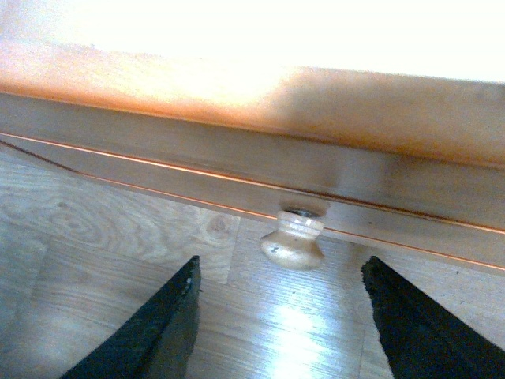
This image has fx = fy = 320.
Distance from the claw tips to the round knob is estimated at 1.7 centimeters.
